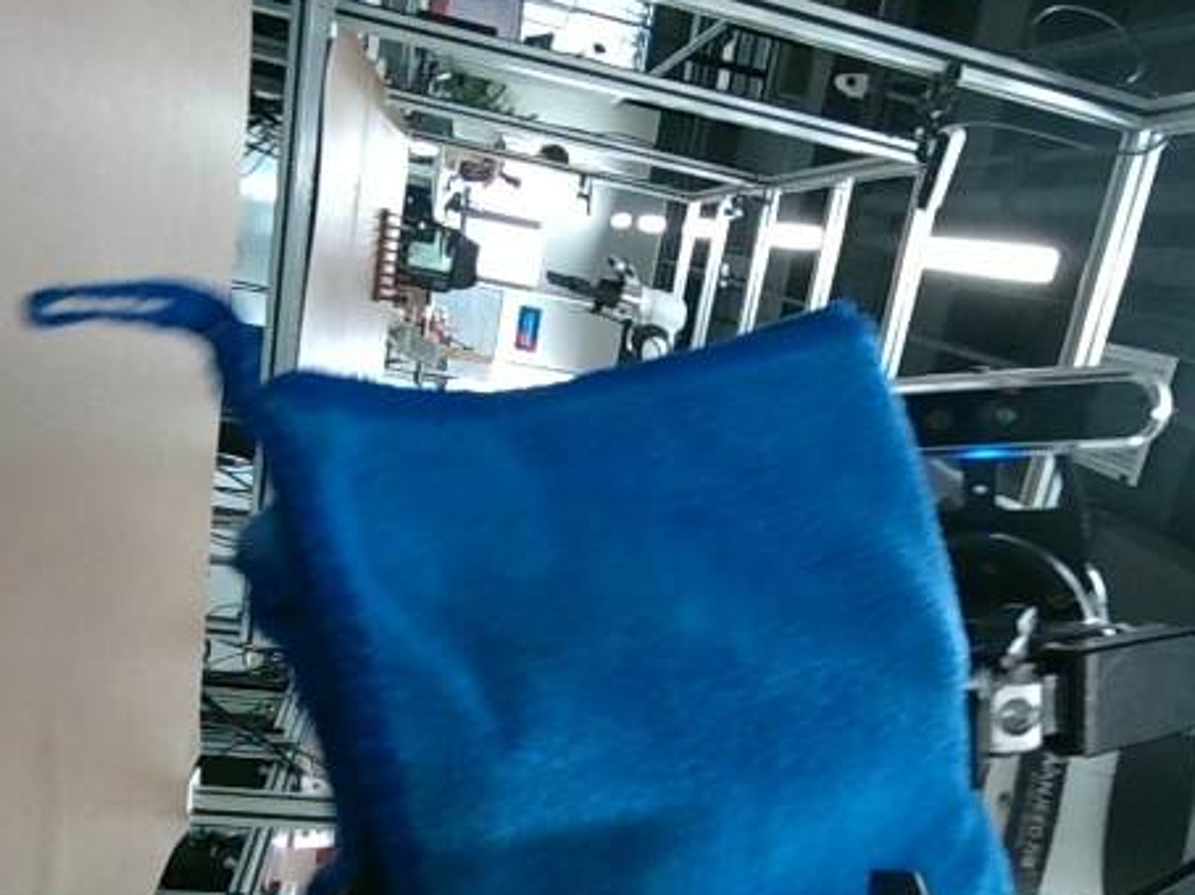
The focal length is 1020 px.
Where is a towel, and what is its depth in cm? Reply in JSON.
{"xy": [617, 735], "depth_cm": 15.7}
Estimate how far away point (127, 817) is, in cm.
104.5
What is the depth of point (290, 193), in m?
1.651
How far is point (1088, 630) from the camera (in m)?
0.291
